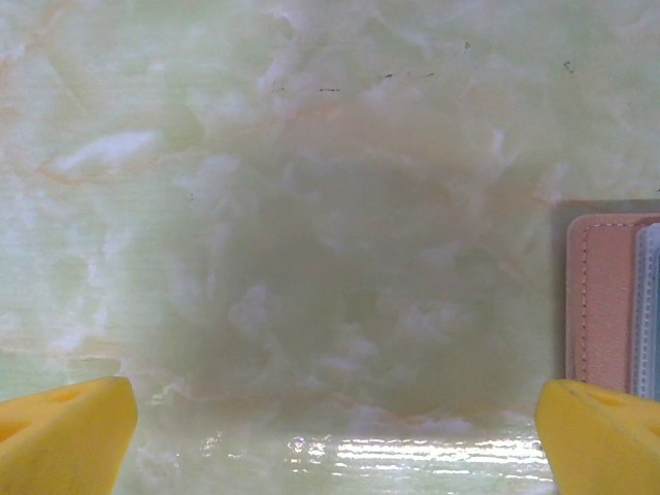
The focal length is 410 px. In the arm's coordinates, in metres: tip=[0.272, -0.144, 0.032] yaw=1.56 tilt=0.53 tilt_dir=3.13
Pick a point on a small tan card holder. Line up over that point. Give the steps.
Small tan card holder: pixel (601, 239)
Where the gripper would land: (335, 353)
Error right in the picture ≈ 0.073 m
Error up in the picture ≈ 0.033 m
Picture right, in the arm's axes = (cos(yaw), sin(yaw)) = (cos(1.56), sin(1.56)) = (0.011, 1.000)
Picture up, in the arm's axes = (-sin(yaw), cos(yaw)) = (-1.000, 0.011)
Move = error right × picture right + error up × picture up = 0.073 × (0.011, 1.000) + 0.033 × (-1.000, 0.011) = (-0.032, 0.073) m
Target = tip + move = (0.272, -0.144) + (-0.032, 0.073) = (0.240, -0.071) m
Distance to move = √((-0.032)² + 0.073²) = 0.080 m
Lined up to begin with (within 0.02 m)? 0.080 ≥ 0.02, so no
